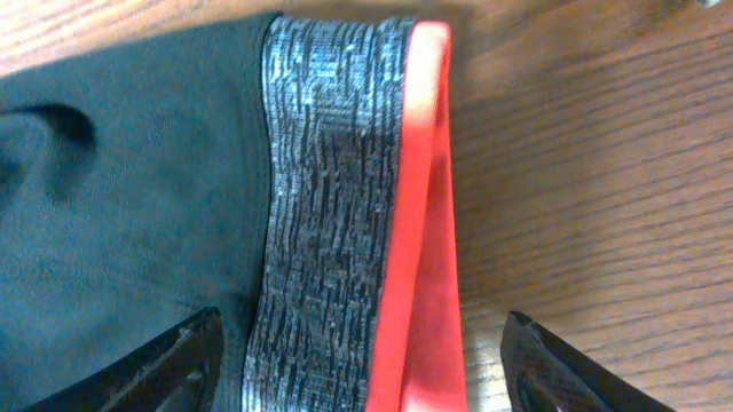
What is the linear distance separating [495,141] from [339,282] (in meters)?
0.07

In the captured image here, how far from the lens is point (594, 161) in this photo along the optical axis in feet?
0.37

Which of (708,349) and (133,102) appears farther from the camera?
(133,102)

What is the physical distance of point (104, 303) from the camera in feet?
0.45

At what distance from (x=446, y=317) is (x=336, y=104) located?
0.07 metres

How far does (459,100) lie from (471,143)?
0.01 meters

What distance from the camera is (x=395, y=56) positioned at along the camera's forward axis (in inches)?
3.48

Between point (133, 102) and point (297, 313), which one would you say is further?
point (133, 102)

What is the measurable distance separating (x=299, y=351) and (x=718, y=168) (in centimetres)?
13.0

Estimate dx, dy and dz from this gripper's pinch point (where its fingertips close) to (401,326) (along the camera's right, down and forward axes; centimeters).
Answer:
(1.0, -0.3, 0.2)

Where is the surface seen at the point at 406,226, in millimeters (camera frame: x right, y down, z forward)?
(11, 6, 96)

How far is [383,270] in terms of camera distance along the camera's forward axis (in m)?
0.10

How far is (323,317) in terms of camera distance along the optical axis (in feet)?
0.33

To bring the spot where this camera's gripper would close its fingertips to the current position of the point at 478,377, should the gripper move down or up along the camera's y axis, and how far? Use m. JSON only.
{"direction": "down", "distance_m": 0.021}

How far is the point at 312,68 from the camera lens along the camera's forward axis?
0.307 feet

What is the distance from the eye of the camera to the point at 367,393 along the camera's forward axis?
3.80 inches

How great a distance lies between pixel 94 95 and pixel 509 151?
148 mm

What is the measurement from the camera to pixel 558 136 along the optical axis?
116 mm

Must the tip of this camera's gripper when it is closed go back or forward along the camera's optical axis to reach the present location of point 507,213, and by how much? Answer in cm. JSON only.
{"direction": "forward", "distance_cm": 2.4}

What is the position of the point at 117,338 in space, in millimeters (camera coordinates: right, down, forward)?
(-91, 49, 136)

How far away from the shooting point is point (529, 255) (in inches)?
4.61

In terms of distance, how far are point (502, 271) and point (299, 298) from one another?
0.06 m

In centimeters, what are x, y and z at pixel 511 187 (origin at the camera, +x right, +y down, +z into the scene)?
(4.7, -0.6, 11.9)

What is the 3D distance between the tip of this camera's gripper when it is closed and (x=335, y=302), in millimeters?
12
